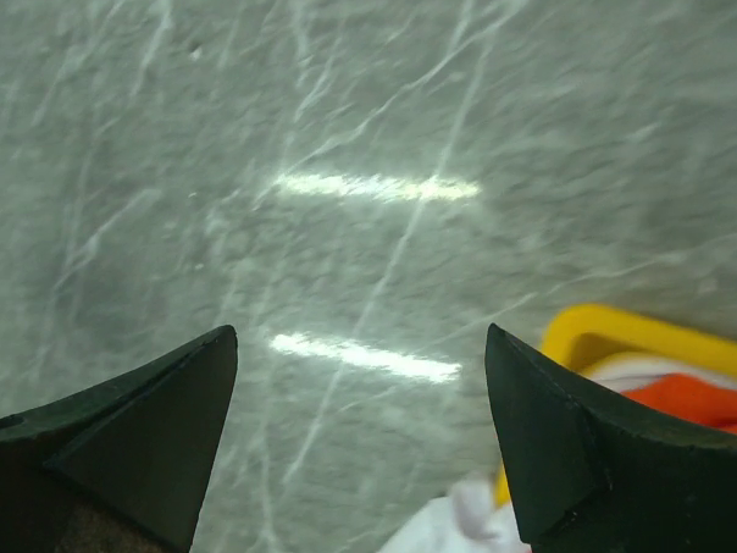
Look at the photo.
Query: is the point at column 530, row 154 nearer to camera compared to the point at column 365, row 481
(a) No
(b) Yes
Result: (b)
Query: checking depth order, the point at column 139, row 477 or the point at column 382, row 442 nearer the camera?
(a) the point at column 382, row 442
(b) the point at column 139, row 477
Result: (b)
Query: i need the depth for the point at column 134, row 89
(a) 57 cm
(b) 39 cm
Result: (b)
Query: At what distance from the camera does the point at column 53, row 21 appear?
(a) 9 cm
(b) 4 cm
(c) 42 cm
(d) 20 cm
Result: (c)
